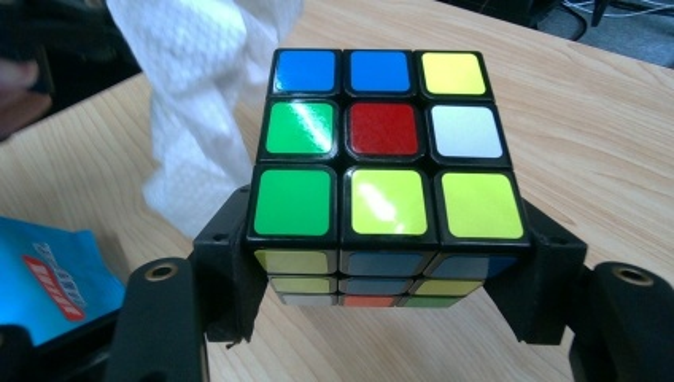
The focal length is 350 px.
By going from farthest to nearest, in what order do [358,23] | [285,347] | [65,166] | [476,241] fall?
[358,23], [65,166], [285,347], [476,241]

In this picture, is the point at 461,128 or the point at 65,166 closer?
the point at 461,128

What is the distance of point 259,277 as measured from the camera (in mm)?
78

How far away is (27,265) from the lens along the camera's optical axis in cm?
16.3

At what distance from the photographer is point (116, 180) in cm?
27.8

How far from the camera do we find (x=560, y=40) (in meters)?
0.322

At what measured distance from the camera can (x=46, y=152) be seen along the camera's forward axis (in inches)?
12.42

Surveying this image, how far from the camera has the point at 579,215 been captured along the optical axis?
20.6cm

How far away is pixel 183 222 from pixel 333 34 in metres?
0.300

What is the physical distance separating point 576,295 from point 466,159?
34mm

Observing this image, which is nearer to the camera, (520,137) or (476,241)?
(476,241)

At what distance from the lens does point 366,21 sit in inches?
15.53

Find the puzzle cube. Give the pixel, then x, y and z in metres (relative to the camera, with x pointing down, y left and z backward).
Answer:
(382, 150), at (-0.008, -0.009, -0.067)

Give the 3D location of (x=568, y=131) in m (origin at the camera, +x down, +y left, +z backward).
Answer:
(-0.043, -0.169, -0.250)

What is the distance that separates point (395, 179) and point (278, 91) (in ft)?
0.098

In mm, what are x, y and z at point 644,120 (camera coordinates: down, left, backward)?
(-51, -222, -247)

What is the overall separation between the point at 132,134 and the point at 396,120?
1.042ft

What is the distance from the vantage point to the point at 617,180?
21.8cm
